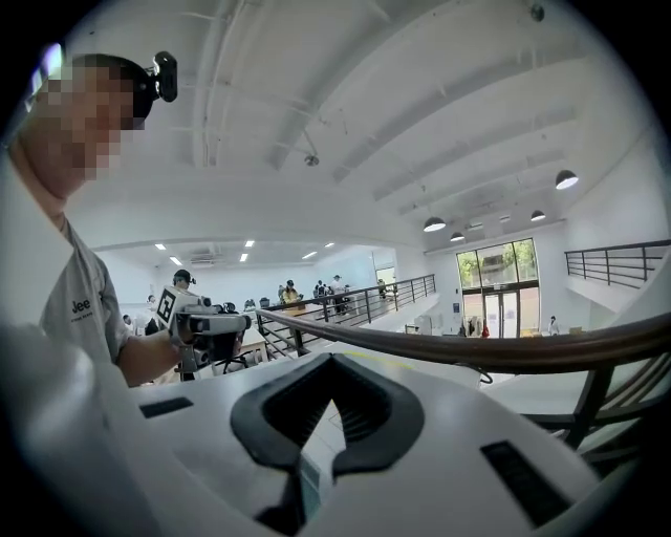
Input: How far into the scene is the surface at x=218, y=356, counting from the camera? Answer in a sentence.
Output: The surface at x=218, y=356 sits about 0.24 m away.
Input: Is the surface at x=475, y=276 farther from the camera than the surface at x=401, y=322?
Output: Yep.
Input: How far away does the surface at x=253, y=262 sit from the point where this was shot? Answer in a sentence.
Output: The surface at x=253, y=262 sits about 5.43 m away.
Input: Ranking the surface at x=362, y=270 and the surface at x=456, y=154 by distance from the camera, which comes out farther? Answer in a sentence.
Output: I'd go with the surface at x=362, y=270.
Input: how far away is the surface at x=224, y=284 from the camera in this shot
Tell me briefly.
Output: 5.03 m.
